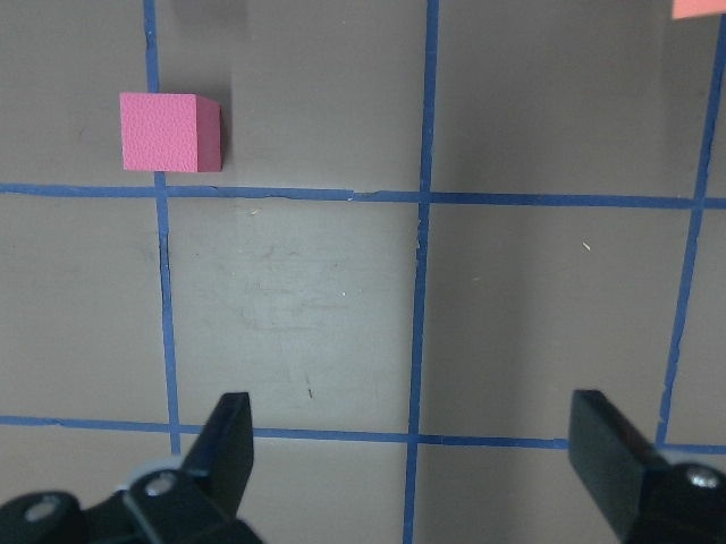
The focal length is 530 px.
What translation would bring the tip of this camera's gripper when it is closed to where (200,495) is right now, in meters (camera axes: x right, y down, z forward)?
(-0.043, 0.003, -0.062)

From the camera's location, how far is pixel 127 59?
0.458m

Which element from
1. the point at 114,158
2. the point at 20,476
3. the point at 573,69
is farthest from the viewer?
the point at 20,476

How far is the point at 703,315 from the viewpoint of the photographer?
486mm

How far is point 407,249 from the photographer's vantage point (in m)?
0.484

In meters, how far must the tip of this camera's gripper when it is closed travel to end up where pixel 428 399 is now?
0.369

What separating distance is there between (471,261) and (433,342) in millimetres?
86

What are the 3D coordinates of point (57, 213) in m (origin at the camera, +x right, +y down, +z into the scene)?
(-0.292, -0.053, 0.490)

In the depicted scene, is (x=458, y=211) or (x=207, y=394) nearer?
(x=458, y=211)

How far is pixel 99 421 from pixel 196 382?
0.368 feet

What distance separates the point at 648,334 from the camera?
1.613 feet

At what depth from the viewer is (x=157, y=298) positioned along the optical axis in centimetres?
50.5

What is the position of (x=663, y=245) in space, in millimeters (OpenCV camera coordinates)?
(260, -22, 473)

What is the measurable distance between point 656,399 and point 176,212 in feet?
1.588

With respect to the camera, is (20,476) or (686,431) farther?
(20,476)

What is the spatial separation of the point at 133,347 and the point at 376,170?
0.955ft

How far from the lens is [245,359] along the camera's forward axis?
20.26 inches

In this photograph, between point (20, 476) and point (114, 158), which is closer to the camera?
point (114, 158)

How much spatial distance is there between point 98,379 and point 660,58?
592 millimetres

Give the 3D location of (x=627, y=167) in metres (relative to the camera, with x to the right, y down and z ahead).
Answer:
(0.222, -0.090, 0.460)

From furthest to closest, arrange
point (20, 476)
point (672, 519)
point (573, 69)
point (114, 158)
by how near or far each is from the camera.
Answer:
point (20, 476)
point (114, 158)
point (573, 69)
point (672, 519)

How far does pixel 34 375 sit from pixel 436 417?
40.1cm

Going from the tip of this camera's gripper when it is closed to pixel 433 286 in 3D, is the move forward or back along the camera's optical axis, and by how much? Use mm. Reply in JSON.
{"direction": "forward", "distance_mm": 331}

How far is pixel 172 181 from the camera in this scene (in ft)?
1.573

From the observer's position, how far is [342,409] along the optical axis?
52.2cm

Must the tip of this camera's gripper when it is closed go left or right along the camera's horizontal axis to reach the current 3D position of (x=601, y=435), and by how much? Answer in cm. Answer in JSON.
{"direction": "right", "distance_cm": 4.2}

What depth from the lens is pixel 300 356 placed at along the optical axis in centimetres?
51.2
